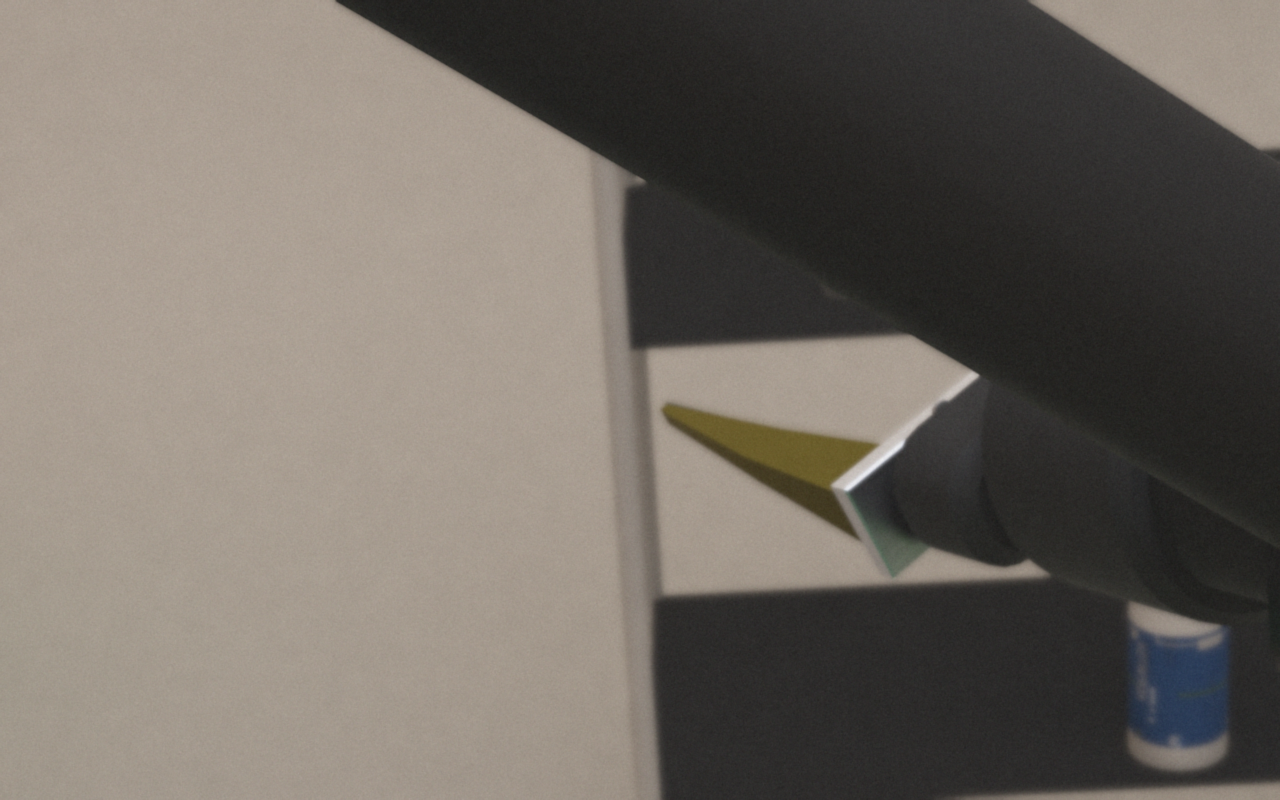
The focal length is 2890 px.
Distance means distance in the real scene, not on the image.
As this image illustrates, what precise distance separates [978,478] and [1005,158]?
16.6 centimetres

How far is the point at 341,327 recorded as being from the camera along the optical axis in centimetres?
346.4

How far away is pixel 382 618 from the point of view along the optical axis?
2743mm

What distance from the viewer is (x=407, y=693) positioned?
8.537 ft

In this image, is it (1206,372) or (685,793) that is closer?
(1206,372)

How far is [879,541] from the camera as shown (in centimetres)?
59.2

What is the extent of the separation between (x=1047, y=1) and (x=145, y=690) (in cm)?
243.2

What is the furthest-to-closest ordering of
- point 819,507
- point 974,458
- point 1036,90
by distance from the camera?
point 819,507 → point 974,458 → point 1036,90

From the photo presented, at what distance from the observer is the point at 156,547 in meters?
2.922

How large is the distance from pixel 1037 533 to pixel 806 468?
75 millimetres

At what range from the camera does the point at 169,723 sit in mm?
2578

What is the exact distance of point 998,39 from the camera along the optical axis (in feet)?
1.351

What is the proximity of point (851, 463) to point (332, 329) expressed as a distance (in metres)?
2.883

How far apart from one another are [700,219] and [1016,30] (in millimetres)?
1443

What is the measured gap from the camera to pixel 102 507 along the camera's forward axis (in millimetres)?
3021

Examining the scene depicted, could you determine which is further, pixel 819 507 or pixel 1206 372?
pixel 819 507

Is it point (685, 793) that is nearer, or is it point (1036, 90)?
point (1036, 90)

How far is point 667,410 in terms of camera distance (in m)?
0.692

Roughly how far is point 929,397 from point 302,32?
6.187 ft

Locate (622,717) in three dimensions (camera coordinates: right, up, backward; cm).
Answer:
(-1.5, -27.8, -253.7)

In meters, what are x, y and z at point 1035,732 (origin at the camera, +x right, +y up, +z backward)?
(0.251, -0.211, -1.840)

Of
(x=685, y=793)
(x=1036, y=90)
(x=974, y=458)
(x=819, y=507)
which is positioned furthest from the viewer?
(x=685, y=793)

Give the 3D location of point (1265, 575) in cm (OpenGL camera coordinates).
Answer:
(11.0, -3.1, -51.0)
